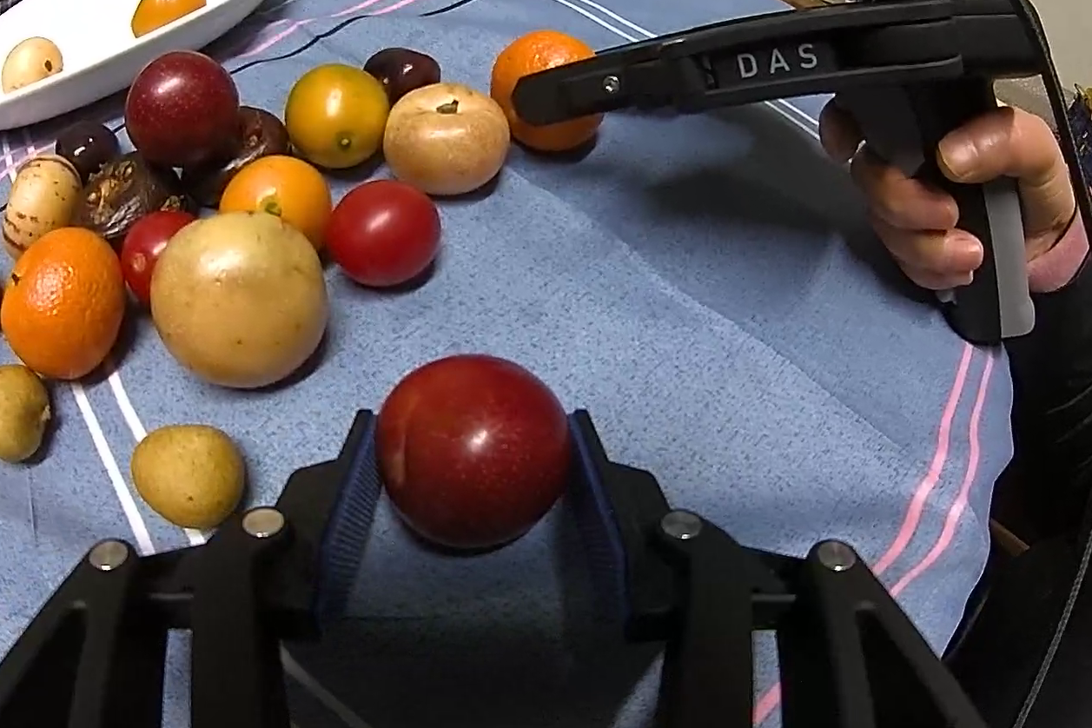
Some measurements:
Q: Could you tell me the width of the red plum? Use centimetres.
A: 3.9 centimetres
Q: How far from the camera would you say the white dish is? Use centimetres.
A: 17.3 centimetres
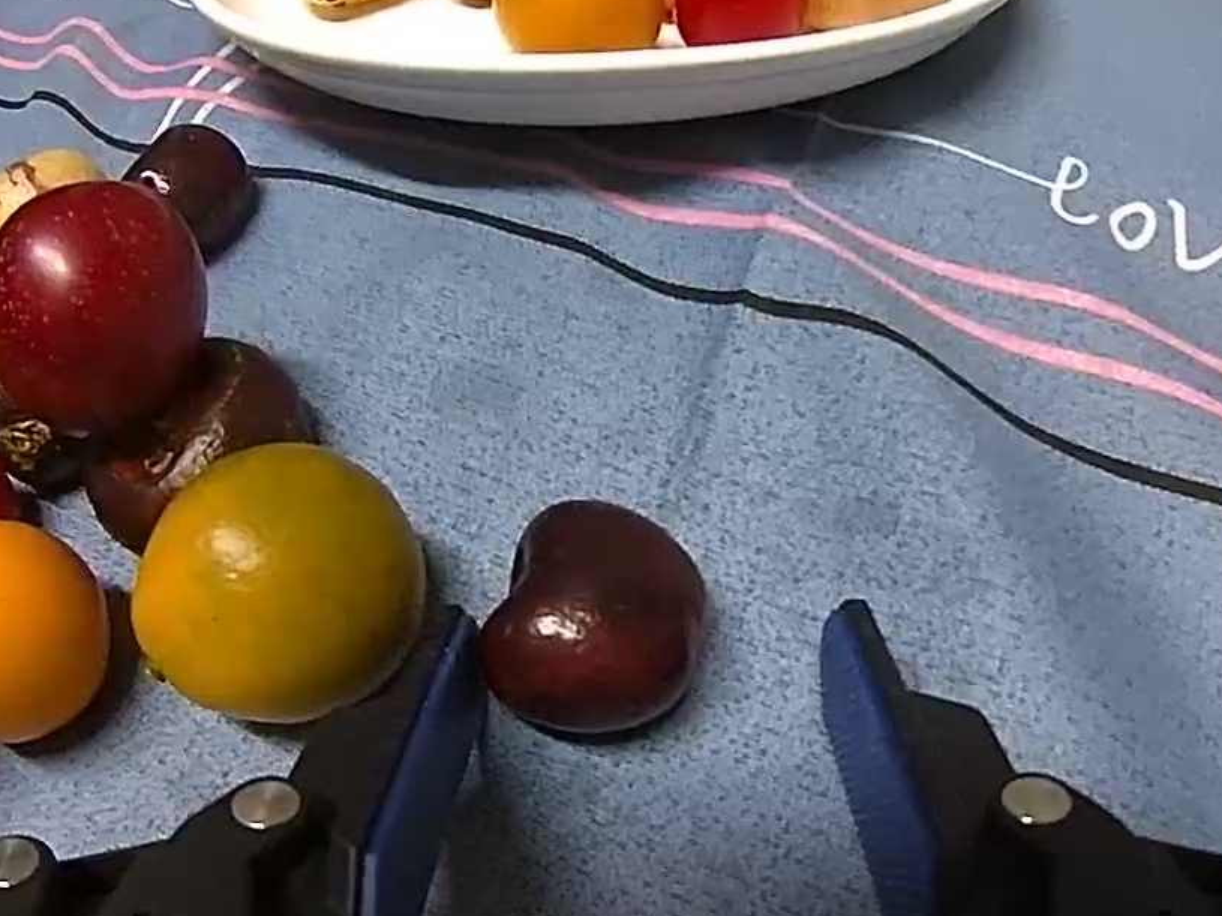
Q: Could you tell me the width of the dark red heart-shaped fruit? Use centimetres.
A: 2.6 centimetres
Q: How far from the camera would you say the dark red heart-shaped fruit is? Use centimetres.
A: 11.2 centimetres
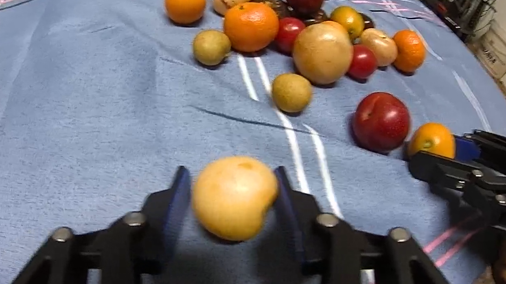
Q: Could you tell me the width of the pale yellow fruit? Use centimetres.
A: 3.4 centimetres
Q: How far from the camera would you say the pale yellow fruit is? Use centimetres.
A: 9.6 centimetres
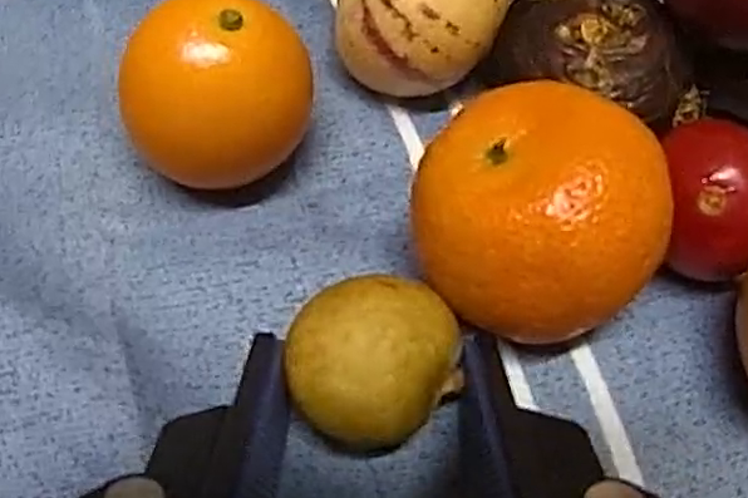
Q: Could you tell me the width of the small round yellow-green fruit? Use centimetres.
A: 2.8 centimetres
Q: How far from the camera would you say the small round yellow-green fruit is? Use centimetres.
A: 11.2 centimetres
